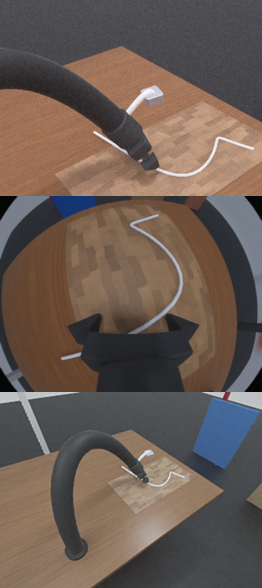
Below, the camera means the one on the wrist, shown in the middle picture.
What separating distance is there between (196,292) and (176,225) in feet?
0.610

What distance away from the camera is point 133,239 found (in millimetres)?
167

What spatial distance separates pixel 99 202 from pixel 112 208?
154.3 cm

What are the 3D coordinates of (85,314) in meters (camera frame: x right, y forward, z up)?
(-0.079, 0.145, -0.035)

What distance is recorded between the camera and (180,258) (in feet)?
0.553

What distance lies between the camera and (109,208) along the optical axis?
0.181 meters

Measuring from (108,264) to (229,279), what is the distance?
0.359 metres

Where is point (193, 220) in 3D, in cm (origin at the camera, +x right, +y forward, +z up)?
(21.6, 19.8, 25.7)

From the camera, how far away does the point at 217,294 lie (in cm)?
16.8

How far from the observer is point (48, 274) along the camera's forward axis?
0.491ft

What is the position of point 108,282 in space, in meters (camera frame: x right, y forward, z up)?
(-0.038, 0.154, 0.019)

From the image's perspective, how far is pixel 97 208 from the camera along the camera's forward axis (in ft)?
0.590

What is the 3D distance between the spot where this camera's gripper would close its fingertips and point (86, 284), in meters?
0.100

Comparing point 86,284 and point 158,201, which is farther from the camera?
point 158,201

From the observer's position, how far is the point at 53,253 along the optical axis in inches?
6.15

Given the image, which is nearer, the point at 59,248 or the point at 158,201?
the point at 59,248

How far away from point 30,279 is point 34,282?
3.6cm

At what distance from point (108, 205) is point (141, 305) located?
0.981 ft

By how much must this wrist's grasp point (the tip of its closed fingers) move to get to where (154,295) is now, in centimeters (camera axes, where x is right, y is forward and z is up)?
(3.6, 2.1, 3.2)

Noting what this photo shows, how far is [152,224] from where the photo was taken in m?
0.177

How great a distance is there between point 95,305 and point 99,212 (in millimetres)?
249

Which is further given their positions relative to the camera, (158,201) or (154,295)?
(158,201)

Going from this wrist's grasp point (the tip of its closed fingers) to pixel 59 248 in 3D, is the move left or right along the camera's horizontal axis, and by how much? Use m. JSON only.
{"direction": "left", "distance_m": 0.178}

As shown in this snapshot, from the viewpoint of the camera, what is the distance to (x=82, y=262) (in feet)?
0.510
